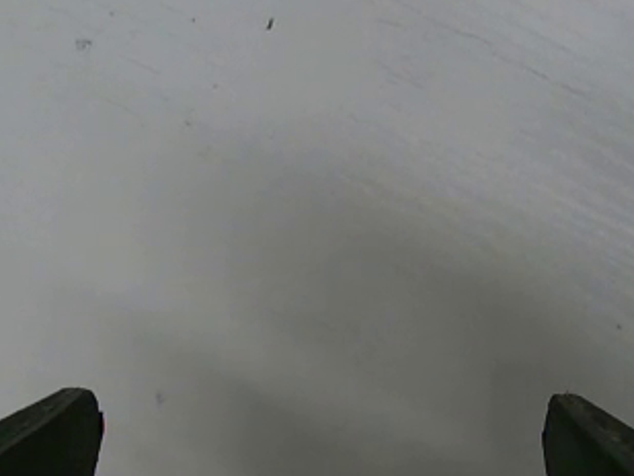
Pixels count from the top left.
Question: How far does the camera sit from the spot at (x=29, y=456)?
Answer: 4.7 inches

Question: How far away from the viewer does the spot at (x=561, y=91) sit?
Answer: 7.4 inches

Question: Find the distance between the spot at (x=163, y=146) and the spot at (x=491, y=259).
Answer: 3.7 inches

